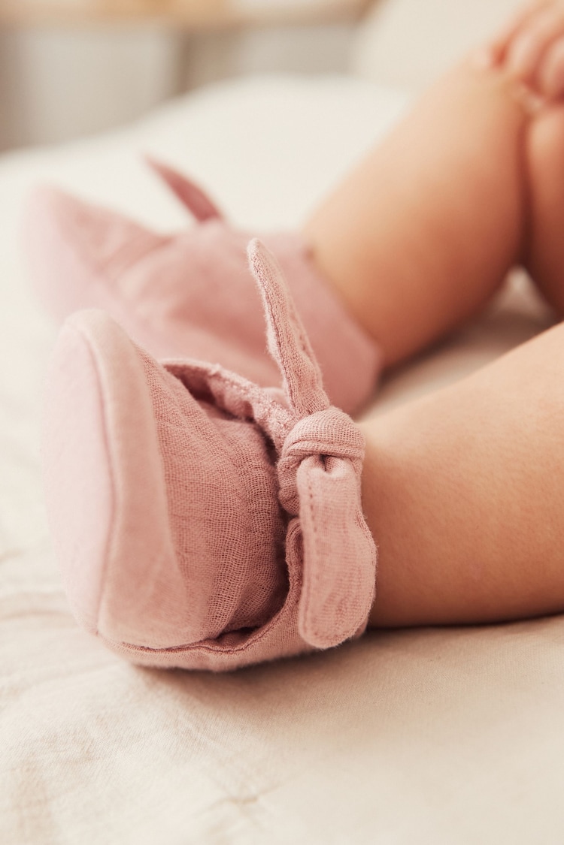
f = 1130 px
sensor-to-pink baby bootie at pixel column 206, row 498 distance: 0.25 metres
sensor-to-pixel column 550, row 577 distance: 0.28 metres
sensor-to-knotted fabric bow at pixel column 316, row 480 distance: 0.25 metres
